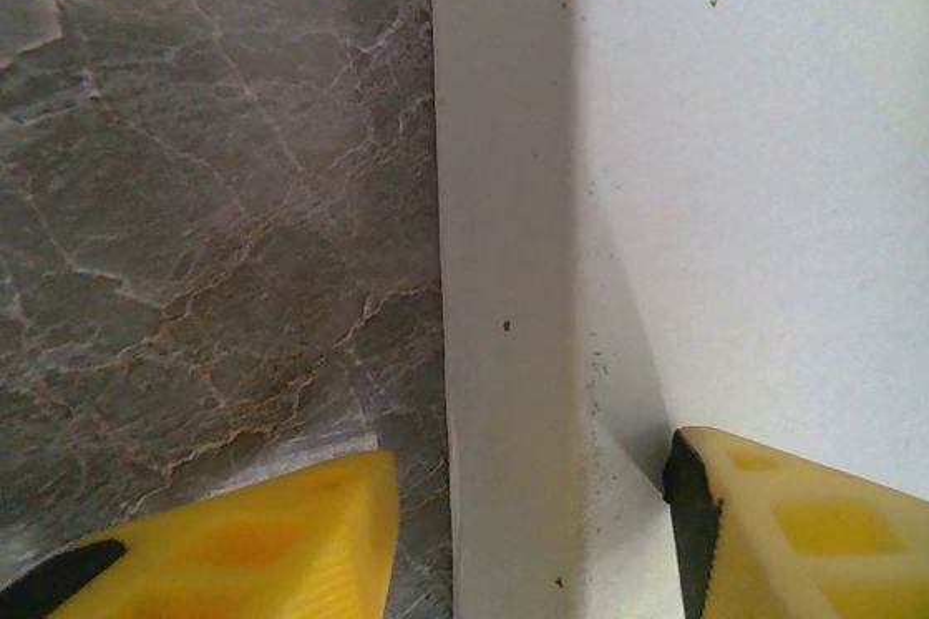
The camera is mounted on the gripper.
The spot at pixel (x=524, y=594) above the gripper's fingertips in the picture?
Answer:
no
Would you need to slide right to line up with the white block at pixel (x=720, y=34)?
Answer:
yes
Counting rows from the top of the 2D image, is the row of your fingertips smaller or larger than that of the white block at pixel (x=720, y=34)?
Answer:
larger
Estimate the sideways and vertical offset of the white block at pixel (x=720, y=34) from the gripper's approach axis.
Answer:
right by 1.0 inches; up by 2.2 inches
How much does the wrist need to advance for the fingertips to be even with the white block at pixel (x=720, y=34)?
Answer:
roughly 0.7 inches
